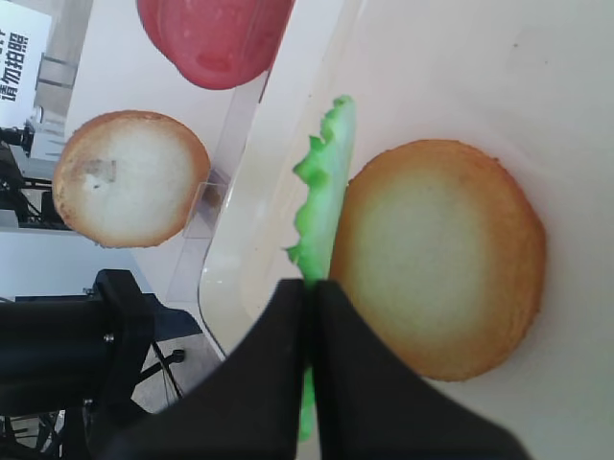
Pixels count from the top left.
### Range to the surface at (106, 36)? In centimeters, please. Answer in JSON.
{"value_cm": 54.7}

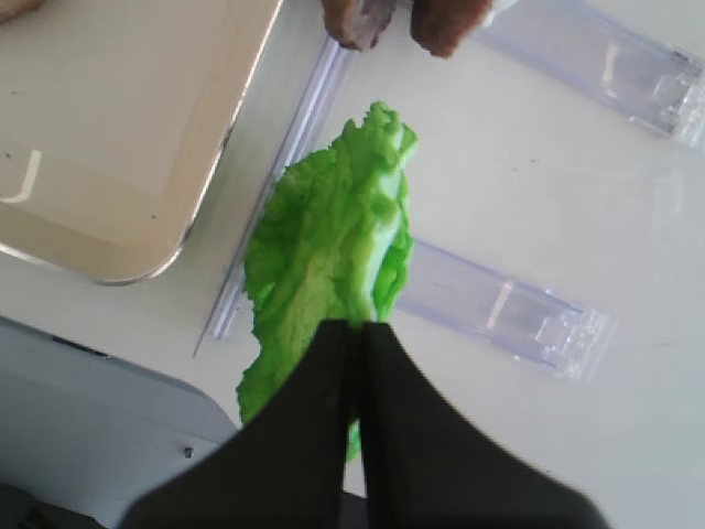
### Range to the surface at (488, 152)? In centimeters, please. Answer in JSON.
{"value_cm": 24.9}

